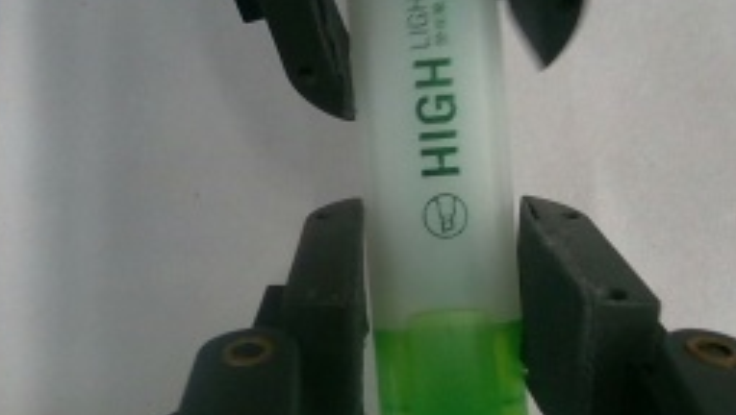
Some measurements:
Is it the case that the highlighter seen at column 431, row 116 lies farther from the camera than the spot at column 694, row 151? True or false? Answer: False.
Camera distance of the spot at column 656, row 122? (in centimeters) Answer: Depth: 15 cm.
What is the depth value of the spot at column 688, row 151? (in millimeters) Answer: It's about 145 mm away.
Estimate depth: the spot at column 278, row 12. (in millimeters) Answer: Depth: 97 mm.
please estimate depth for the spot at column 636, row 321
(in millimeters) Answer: Estimated at 71 mm.
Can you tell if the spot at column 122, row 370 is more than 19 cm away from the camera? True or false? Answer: False.
